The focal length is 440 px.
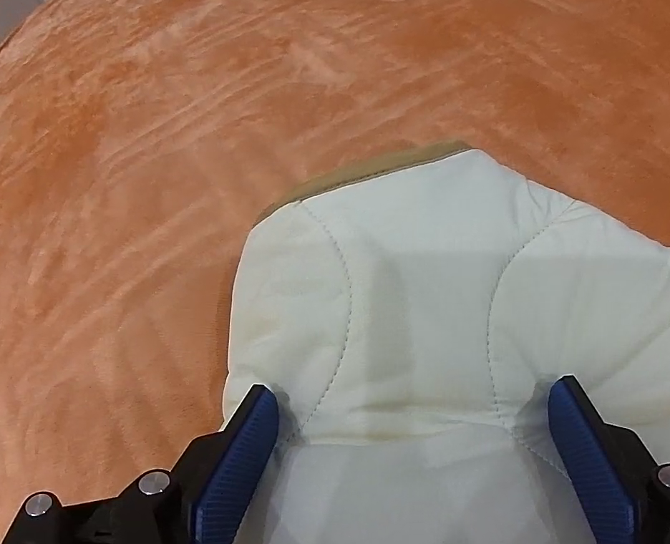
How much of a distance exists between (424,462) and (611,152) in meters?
0.180

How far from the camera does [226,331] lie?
171 mm

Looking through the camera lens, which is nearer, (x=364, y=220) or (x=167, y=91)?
(x=364, y=220)

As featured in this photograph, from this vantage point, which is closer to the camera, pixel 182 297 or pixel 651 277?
pixel 651 277

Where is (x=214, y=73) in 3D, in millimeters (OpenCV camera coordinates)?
(-86, -132, 272)

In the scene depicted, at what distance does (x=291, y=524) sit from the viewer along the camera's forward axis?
10.4cm

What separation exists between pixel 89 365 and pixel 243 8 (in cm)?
30.2

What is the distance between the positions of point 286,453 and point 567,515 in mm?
77

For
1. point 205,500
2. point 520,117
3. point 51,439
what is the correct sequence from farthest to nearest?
point 520,117, point 51,439, point 205,500

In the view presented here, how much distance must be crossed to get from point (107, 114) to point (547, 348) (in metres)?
0.305

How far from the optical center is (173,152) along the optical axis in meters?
0.233

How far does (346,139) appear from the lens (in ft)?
0.714

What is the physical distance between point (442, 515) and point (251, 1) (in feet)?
1.275

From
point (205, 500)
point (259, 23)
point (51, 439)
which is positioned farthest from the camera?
point (259, 23)

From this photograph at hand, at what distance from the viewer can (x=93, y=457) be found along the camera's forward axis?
0.149 metres

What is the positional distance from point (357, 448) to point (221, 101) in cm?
21.9

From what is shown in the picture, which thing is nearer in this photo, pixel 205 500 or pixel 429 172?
pixel 205 500

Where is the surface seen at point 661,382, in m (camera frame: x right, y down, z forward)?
(0.091, 0.032, 0.098)

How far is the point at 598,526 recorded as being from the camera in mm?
67

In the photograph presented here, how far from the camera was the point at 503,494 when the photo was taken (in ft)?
0.314

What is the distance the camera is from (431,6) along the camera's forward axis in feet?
0.932

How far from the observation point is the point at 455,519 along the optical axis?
3.74 inches

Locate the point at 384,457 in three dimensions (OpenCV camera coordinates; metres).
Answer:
(0.012, 0.049, 0.109)
